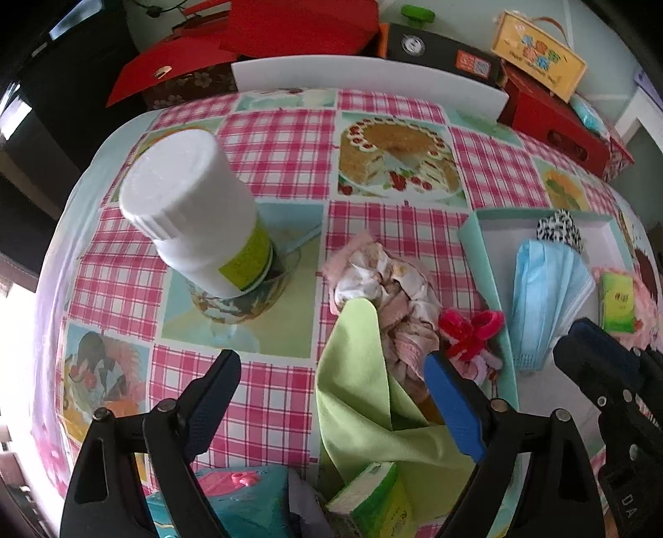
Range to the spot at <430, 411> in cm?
The depth at the spot at <430, 411> is 13.8cm.
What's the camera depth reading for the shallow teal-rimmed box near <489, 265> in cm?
Seen from the camera, the shallow teal-rimmed box near <489, 265> lies at a depth of 13.9cm.
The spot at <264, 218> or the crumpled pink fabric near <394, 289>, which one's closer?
In the depth comparison of the crumpled pink fabric near <394, 289> and the spot at <264, 218>, the closer one is the crumpled pink fabric near <394, 289>.
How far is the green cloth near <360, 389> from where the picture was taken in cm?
The green cloth near <360, 389> lies at roughly 12.9cm from the camera.
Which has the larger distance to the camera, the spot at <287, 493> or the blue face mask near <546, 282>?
Of the spot at <287, 493> and the blue face mask near <546, 282>, the one with the larger depth is the blue face mask near <546, 282>.
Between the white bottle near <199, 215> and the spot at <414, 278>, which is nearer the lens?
Between the spot at <414, 278> and the white bottle near <199, 215>, the lens is nearest to the white bottle near <199, 215>.
